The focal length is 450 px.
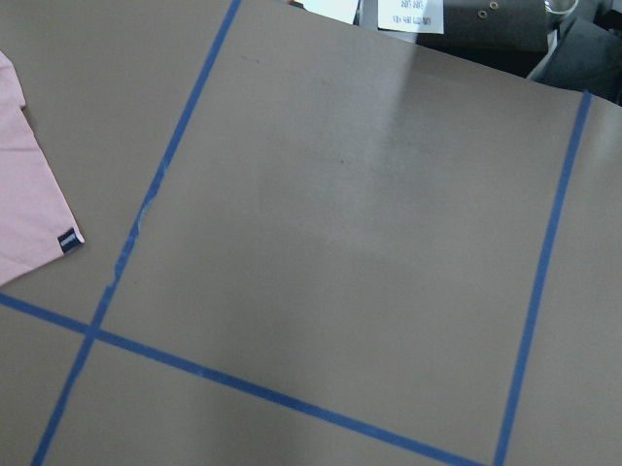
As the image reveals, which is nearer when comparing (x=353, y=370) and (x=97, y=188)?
(x=353, y=370)

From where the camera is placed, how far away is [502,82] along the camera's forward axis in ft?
1.631

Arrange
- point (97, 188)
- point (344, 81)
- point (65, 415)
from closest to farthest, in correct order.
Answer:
point (65, 415)
point (97, 188)
point (344, 81)

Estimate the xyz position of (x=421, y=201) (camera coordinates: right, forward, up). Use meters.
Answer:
(0.113, 0.466, 0.031)

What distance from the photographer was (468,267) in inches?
17.85

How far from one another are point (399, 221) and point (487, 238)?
9.1 cm

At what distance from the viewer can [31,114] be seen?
1.564ft

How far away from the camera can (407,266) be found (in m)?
0.452

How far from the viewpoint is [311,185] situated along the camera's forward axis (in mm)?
467

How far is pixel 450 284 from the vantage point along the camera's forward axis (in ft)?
1.475

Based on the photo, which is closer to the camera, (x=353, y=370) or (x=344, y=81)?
(x=353, y=370)

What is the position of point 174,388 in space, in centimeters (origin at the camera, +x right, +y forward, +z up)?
(-13.0, 42.3, -14.8)

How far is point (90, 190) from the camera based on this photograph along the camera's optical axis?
0.461 meters

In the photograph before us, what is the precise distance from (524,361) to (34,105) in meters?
0.568

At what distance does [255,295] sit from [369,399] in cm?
14.8

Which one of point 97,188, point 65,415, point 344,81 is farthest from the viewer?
point 344,81

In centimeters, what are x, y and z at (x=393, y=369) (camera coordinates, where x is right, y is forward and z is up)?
(7.8, 43.1, -13.3)

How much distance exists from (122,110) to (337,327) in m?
0.321

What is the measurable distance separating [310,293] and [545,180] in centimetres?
27.6

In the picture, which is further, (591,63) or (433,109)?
(591,63)

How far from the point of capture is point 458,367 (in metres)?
0.433

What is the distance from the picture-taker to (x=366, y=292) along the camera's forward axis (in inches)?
17.56

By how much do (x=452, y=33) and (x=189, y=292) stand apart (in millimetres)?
410
